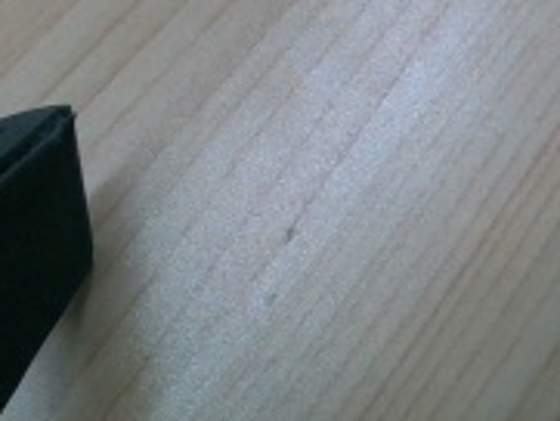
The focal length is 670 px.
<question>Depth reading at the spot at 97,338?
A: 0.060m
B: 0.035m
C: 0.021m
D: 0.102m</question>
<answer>D: 0.102m</answer>
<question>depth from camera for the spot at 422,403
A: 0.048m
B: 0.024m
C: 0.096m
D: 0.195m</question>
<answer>C: 0.096m</answer>
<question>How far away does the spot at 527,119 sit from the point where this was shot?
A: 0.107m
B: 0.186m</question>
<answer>A: 0.107m</answer>
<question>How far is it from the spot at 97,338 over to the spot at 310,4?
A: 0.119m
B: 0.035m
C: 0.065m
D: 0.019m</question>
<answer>C: 0.065m</answer>
